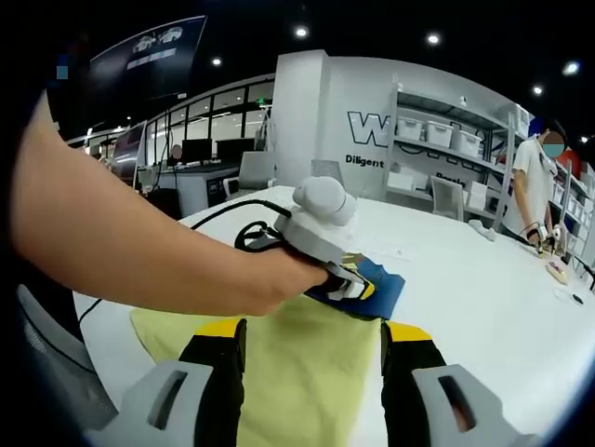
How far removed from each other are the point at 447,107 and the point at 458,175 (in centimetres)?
98.2

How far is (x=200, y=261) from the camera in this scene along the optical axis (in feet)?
0.393

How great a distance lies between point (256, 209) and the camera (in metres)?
0.738

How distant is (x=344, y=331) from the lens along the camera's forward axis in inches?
9.81

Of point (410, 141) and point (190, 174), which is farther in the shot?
point (190, 174)

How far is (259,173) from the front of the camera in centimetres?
224.8

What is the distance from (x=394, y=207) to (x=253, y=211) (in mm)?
689

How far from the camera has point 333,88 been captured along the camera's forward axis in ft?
7.189

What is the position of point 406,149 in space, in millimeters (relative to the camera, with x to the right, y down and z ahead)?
(1272, -1101, 2180)

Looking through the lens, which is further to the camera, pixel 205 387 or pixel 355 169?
pixel 355 169

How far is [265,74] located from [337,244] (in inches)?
158.08

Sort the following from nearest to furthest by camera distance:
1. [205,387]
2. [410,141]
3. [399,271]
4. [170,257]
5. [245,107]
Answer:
[205,387] < [170,257] < [399,271] < [410,141] < [245,107]

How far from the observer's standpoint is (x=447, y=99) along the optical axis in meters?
1.670

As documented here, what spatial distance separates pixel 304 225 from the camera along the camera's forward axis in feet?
0.592

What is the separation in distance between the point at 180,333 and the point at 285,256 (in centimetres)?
19.8

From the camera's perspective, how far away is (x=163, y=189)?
2047mm

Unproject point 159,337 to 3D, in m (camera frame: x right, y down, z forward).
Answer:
(-0.208, 0.144, 0.183)

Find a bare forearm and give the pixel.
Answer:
[121,251]
